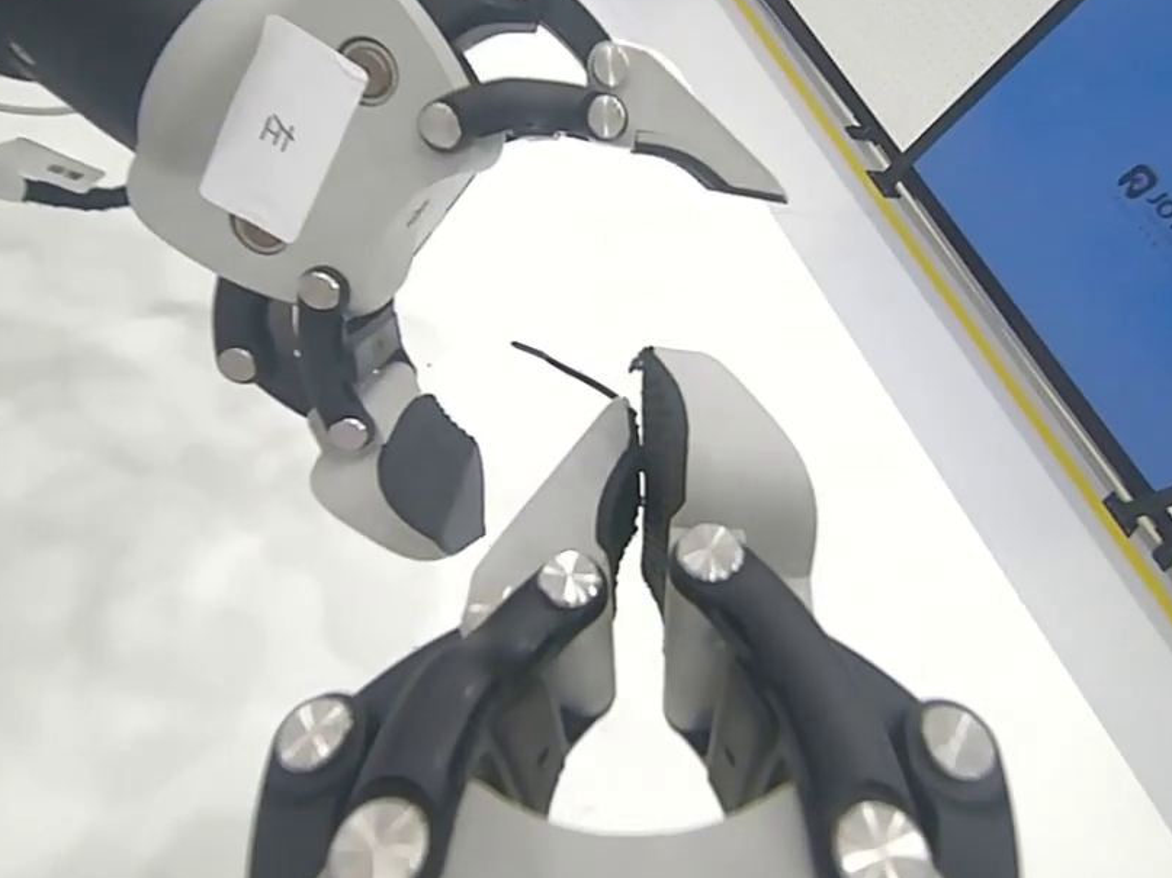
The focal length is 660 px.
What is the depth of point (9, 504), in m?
0.22
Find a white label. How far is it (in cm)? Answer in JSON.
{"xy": [296, 99], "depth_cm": 13.0}
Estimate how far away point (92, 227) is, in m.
0.28
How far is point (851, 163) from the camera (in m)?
2.24
